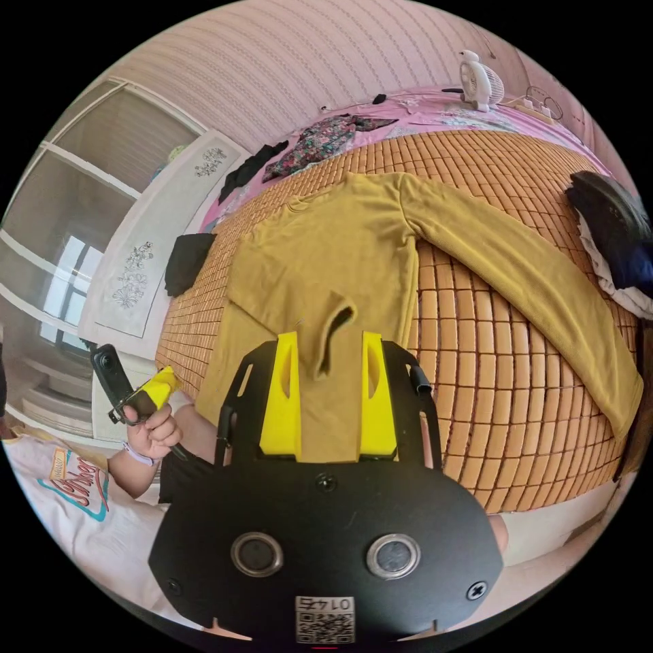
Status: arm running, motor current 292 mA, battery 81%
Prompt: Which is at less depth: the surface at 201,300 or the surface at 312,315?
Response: The surface at 312,315.

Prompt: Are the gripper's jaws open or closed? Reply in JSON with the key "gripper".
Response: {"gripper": "open"}

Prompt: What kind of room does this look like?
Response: It looks like a bedroom, with a bed in the middle and patterned wallpaper.

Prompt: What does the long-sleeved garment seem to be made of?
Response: It seems to be made of soft fabric.

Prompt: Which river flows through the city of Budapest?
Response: The Danube

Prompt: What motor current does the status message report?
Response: The status message reports a motor current of 292 mA.

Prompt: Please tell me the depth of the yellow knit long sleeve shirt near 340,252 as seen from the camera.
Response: 31.8 centimetres.

